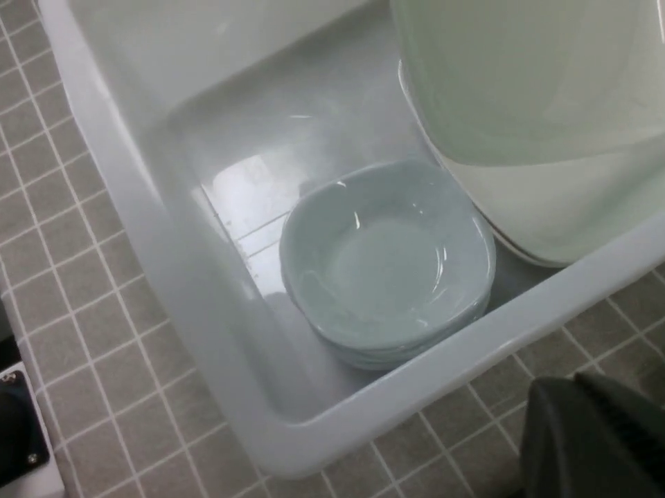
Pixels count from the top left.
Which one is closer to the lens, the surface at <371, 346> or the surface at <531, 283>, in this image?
surface at <371, 346>
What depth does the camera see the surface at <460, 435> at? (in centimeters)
41.2
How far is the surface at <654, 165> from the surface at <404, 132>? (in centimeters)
18.9
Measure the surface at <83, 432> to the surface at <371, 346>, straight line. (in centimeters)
23.9
